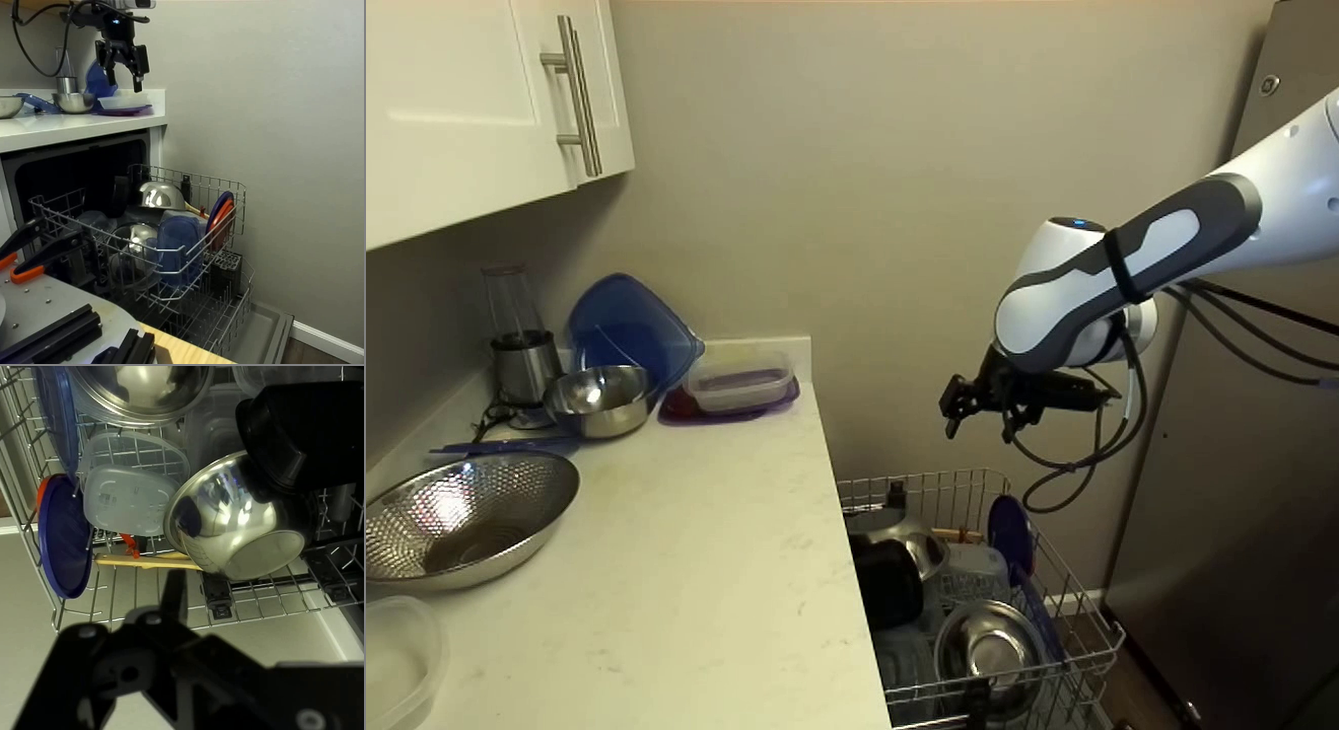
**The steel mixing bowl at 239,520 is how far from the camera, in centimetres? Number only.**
53.4

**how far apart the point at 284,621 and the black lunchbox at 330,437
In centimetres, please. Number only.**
44.4

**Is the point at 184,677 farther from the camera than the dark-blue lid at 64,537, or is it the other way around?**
dark-blue lid at 64,537

